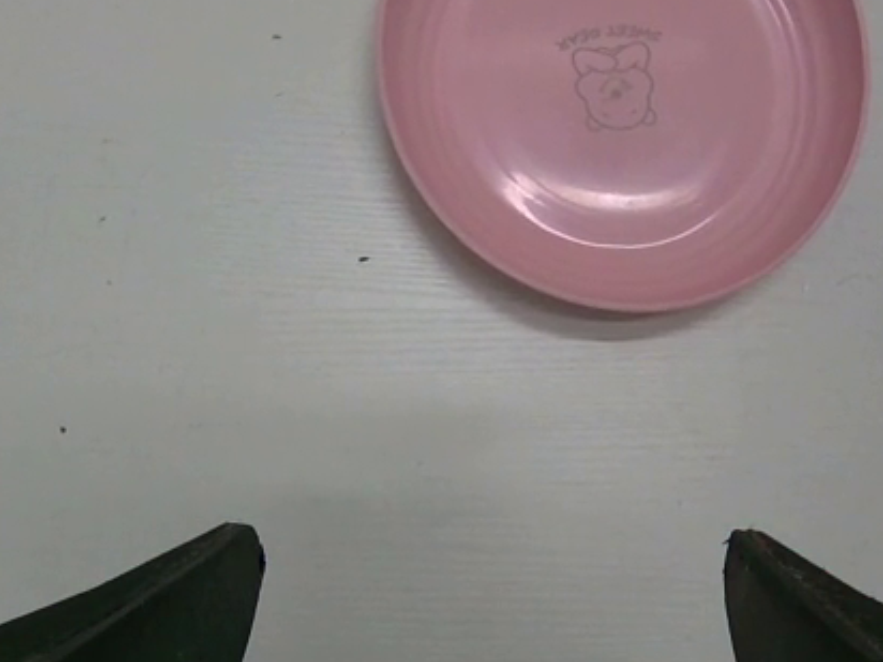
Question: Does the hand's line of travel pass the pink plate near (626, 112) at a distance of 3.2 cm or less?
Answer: nope

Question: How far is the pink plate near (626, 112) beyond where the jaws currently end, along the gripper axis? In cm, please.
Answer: 25.6

